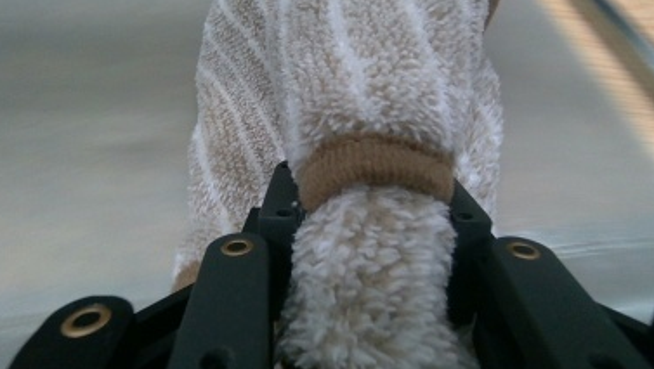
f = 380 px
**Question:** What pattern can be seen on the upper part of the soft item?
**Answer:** Pale stripes on tan

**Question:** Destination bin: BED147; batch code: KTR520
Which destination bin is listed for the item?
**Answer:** The destination bin is BED147.

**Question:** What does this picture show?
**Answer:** A black gripper is holding a fuzzy cream-and-tan striped fabric item with a brown band, above a smooth grey surface.

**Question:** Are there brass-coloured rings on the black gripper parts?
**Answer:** Yes, there are brass-coloured rings on the black gripper parts.

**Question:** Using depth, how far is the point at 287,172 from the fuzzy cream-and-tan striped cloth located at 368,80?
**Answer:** 30 millimetres

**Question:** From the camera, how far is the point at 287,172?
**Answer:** 95 millimetres

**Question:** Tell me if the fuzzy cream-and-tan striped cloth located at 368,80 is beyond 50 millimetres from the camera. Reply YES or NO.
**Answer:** YES

